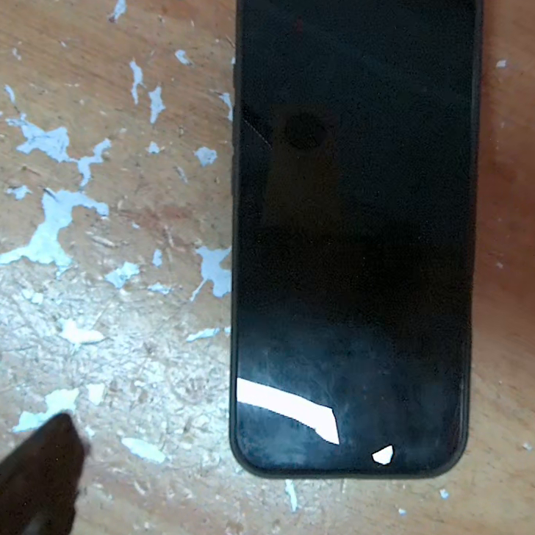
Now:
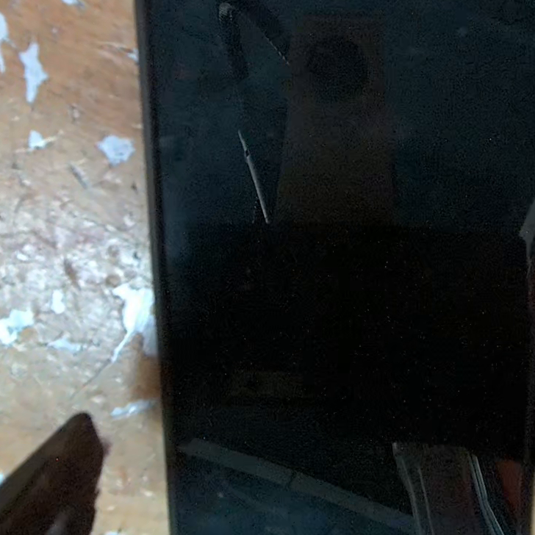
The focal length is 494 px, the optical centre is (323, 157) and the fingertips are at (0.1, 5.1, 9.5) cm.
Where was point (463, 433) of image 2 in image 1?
[423, 365]
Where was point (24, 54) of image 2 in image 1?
[151, 93]
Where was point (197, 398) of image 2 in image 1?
[252, 333]
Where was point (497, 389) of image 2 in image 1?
[445, 333]
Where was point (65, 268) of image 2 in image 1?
[163, 234]
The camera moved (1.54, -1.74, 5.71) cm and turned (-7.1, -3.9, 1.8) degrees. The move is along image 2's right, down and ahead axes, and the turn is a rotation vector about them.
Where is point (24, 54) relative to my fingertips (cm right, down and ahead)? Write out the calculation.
Match in image 1: (151, 93)
Lens distortion: small
Without the rotation = (151, 93) rotated by (7.1, 3.9, -1.8) degrees = (182, 36)
Shift in x = 182 - 24 = 158 px
Pixels from centre = 182 - 323 = -141 px
Depth = (focal length * move right - pixels from centre * move ahead) / shift = (494 * 1.54 - (-141) * 5.71) / 158 = (760.76 - (-805.11)) / 158 = 1565.87 / 158 = 9.9 cm
Right of the camera ≈ -6.0 cm
Down from the camera ≈ -1.9 cm
Offset = (right, down, depth) - fingertips = (-6.0, -1.9, 9.9) - (0.1, 5.1, 9.5) = (-6.1, -7.0, 0.4) cm
Would closing now pinch that exact spot? no
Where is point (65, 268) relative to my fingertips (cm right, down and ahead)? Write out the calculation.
Match in image 1: (163, 234)
Lens distortion: small
Without the rotation = (163, 234) rotated by (7.1, 3.9, -1.8) degrees = (203, 176)
Shift in x = 203 - 65 = 138 px
Pixels from centre = 203 - 323 = -120 px
Depth = (focal length * move right - pixels from centre * move ahead) / shift = (494 * 1.54 - (-120) * 5.71) / 138 = (760.76 - (-685.2)) / 138 = 1445.96 / 138 = 10.5 cm
Right of the camera ≈ -5.5 cm
Down from the camera ≈ 2.2 cm
Offset = (right, down, depth) - fingertips = (-5.5, 2.2, 10.5) - (0.1, 5.1, 9.5) = (-5.6, -2.9, 1.0) cm
Would closing now pinch that exact spot? no
